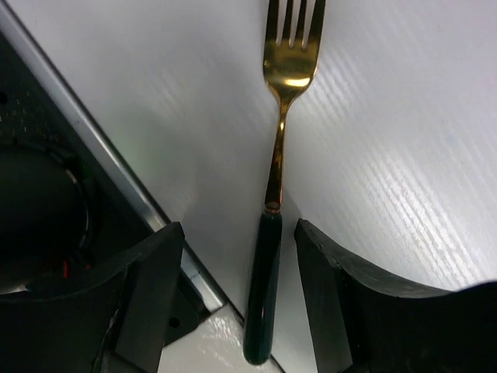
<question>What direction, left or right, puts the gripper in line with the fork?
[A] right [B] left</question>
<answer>[A] right</answer>
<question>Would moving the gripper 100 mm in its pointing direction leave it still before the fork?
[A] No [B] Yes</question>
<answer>[A] No</answer>
